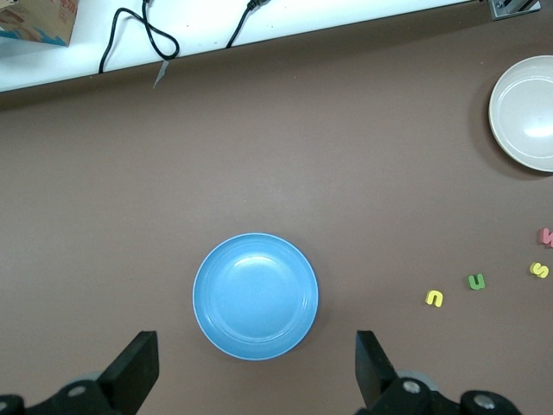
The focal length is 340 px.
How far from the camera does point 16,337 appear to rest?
546 millimetres

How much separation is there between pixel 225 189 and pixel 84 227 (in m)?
0.246

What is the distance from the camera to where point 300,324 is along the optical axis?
0.528m

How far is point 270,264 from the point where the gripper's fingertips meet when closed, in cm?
38.3

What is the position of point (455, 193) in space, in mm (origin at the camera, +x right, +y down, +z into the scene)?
(296, -30, 559)

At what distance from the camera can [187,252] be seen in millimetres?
555

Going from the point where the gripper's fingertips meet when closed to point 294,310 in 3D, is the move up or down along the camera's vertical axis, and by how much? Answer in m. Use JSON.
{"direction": "down", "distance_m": 0.097}

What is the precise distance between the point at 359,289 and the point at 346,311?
4.1 cm

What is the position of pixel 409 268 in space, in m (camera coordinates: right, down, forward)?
(0.214, 0.094, 0.549)

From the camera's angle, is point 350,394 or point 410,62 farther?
point 410,62

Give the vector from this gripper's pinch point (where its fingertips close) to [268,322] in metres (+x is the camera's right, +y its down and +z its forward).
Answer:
(-0.007, 0.117, 0.372)

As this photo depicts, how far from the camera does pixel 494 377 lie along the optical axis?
0.531 m

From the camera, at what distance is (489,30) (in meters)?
0.581

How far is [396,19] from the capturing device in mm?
586

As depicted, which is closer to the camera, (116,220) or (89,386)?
(89,386)

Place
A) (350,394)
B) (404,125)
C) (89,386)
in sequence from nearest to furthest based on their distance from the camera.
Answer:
(89,386), (350,394), (404,125)

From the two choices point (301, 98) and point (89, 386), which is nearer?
point (89, 386)

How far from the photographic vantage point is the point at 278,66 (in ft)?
1.908

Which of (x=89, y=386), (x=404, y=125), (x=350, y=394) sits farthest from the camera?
(x=404, y=125)

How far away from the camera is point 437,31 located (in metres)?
0.583

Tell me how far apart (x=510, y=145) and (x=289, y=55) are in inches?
15.96

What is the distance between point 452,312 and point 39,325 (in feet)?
2.223

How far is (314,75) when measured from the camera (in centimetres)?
57.9

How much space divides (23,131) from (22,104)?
50 millimetres

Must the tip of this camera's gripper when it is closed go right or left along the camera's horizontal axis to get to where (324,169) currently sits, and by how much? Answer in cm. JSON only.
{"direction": "right", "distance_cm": 8.7}

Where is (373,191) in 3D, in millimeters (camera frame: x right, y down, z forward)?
(158, -33, 560)

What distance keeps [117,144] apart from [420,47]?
552mm
